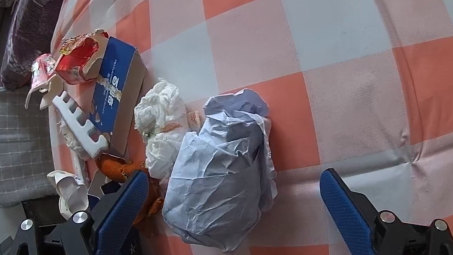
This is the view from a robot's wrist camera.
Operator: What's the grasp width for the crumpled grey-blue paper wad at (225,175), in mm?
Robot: Somewhere near 51mm.
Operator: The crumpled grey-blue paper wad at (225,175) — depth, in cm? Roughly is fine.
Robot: Approximately 10cm.
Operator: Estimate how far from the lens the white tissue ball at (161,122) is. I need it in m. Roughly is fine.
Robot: About 0.13m from the camera.
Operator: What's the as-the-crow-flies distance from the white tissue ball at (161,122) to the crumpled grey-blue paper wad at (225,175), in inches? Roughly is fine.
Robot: About 2in apart.
